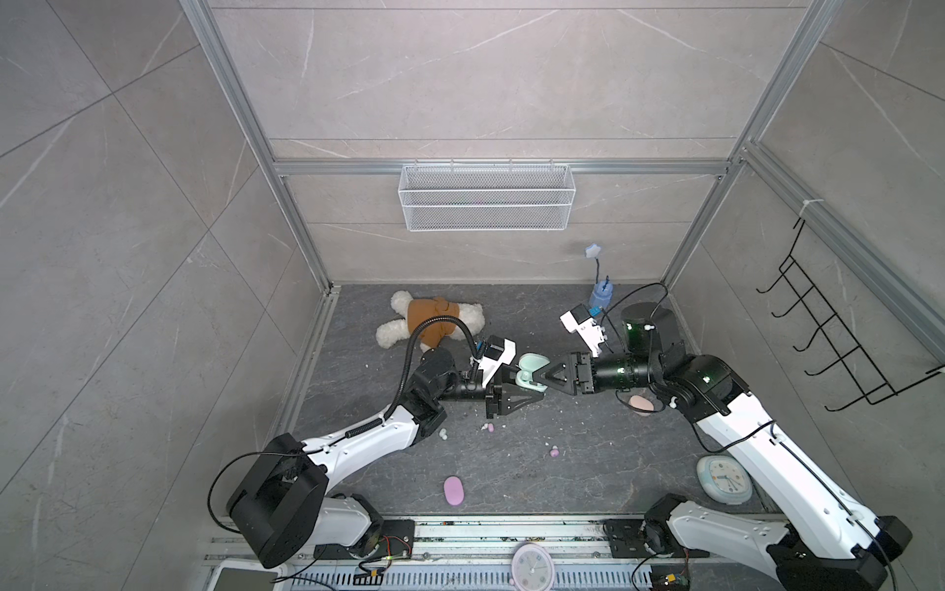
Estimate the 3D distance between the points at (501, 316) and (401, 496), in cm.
57.6
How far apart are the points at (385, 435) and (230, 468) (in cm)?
19.1
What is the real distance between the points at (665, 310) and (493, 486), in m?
0.562
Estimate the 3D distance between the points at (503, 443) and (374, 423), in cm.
43.2
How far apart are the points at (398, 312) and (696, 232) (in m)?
0.944
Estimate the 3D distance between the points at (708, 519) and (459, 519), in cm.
47.5
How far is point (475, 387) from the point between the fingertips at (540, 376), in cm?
11.6
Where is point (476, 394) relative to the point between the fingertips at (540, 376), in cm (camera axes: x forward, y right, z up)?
0.9, -11.3, -3.5
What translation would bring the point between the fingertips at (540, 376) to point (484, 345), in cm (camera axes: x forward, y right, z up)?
-4.0, -9.9, 5.7
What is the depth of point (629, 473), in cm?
84.3
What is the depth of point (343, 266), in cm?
122.2
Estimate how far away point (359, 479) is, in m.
0.832
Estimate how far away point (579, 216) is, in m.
1.061
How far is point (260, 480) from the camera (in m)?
0.440
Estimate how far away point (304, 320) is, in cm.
119.3
